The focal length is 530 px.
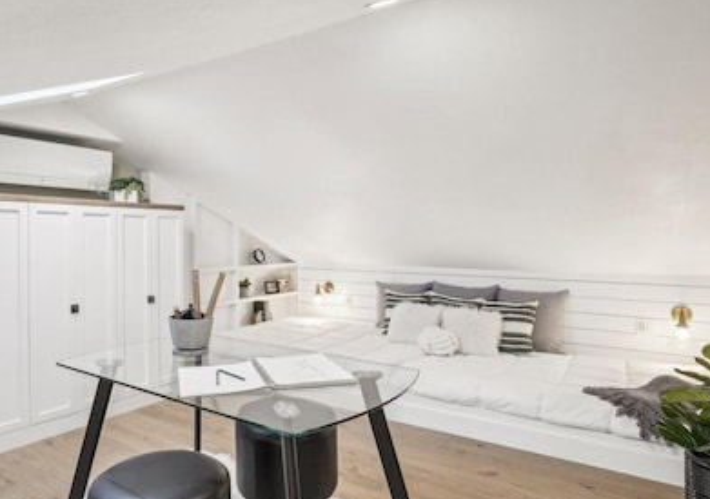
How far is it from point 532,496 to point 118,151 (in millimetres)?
3774

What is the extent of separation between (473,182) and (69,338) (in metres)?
2.87

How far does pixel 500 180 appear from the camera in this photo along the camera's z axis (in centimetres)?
348

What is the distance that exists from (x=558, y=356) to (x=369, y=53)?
8.38ft

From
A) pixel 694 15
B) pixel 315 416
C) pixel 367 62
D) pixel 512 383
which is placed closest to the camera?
pixel 315 416

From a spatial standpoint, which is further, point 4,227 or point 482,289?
point 482,289

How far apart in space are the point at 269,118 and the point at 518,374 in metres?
2.28

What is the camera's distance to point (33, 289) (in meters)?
3.15

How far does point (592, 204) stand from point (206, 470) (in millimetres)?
2810

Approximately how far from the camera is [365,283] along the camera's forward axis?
5.15m

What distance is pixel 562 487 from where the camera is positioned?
284cm

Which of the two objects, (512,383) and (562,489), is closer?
(562,489)

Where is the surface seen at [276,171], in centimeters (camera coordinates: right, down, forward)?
(-60, -59, 395)

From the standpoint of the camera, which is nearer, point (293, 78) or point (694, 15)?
point (694, 15)

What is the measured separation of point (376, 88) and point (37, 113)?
2.29 meters

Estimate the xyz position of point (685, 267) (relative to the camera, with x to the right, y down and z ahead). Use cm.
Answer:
(217, 12, 385)

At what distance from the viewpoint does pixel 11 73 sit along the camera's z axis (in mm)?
1543

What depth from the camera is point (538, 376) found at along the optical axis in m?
3.51

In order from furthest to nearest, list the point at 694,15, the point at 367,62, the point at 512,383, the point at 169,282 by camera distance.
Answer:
the point at 169,282 > the point at 512,383 > the point at 367,62 > the point at 694,15

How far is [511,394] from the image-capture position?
10.9 ft

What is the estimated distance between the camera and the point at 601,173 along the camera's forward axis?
3.21 meters

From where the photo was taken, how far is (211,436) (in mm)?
3276

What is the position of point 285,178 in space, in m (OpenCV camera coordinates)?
(-0.54, -0.54, 4.02)
